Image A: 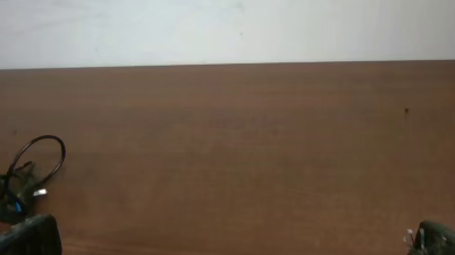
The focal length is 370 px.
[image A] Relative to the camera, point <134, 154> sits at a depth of 0.434 metres.
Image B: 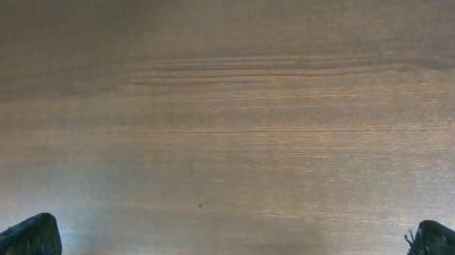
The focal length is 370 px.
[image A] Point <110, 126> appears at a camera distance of 0.492 metres.
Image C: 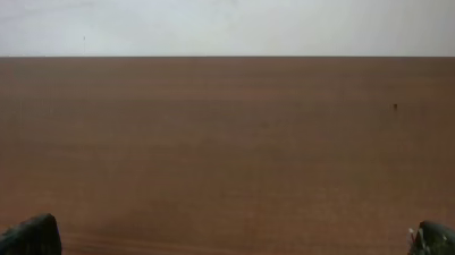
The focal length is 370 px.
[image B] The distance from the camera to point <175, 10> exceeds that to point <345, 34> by 0.076 metres.
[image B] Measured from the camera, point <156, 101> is 0.537 metres away.
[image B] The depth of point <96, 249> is 0.543 metres.
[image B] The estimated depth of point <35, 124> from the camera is 0.597 metres.
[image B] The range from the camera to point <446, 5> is 0.432 metres.
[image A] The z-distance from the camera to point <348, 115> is 0.461 metres.
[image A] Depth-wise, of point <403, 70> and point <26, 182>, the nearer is point <26, 182>.
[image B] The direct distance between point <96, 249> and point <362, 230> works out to 0.365 metres.
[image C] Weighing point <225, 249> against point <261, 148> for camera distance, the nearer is point <225, 249>.
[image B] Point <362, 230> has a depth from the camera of 0.441 metres.
